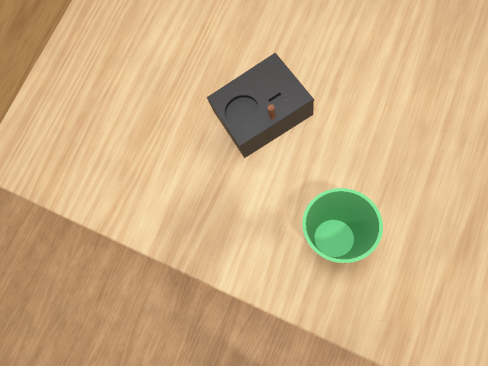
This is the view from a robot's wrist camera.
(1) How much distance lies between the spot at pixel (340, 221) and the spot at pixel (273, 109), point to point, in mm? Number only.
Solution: 144
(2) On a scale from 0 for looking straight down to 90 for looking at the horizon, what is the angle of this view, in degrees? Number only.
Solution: 21
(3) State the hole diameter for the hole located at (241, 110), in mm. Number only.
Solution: 41
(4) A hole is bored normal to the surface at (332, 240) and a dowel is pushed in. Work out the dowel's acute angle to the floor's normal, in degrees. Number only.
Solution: 0
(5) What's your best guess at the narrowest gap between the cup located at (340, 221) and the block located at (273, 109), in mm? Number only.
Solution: 112
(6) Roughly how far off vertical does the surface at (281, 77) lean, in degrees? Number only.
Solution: 90
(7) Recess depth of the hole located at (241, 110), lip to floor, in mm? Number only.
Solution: 5
